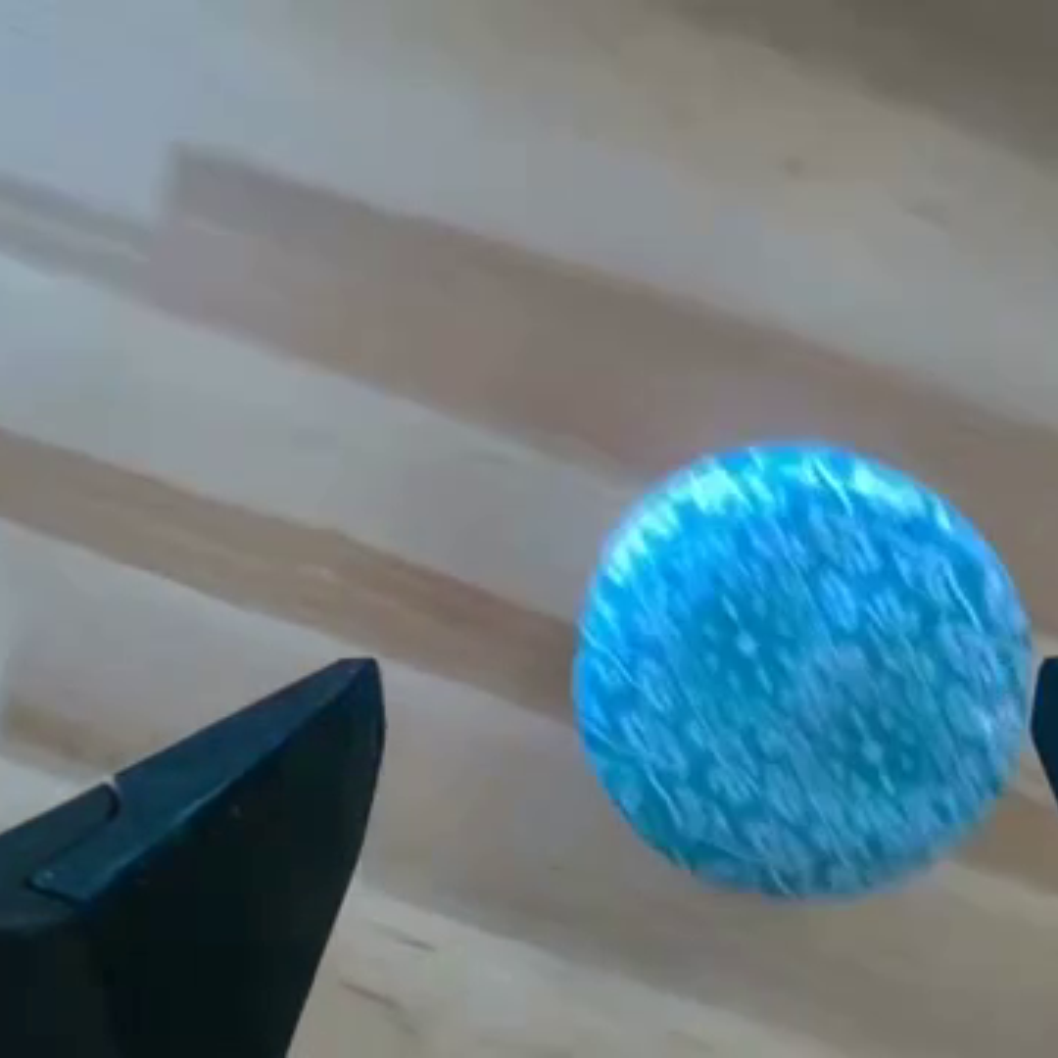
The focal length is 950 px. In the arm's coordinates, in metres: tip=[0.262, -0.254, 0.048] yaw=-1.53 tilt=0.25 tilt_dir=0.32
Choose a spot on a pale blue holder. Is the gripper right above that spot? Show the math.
Pale blue holder: at (803, 668)
Going straight down, the gripper lands at: (727, 659)
Offset right in the picture ≈ 0.010 m
Offset up in the picture ≈ -0.001 m
Picture right, in the arm's axes = (cos(yaw), sin(yaw)) = (cos(-1.53), sin(-1.53)) = (0.041, -0.999)
Picture up, in the arm's axes = (-sin(yaw), cos(yaw)) = (0.999, 0.041)
Move = offset right · picture right + offset up · picture up = 0.010 · (0.041, -0.999) + (-0.001) · (0.999, 0.041) = (-0.001, -0.010) m
Goal = tip + move = (0.262, -0.254) + (-0.001, -0.010) = (0.261, -0.264) m
Length of the move = √((-0.001)² + (-0.010)²) = 0.010 m
Lined up (within 0.02 m)? 0.010 < 0.02, so yes
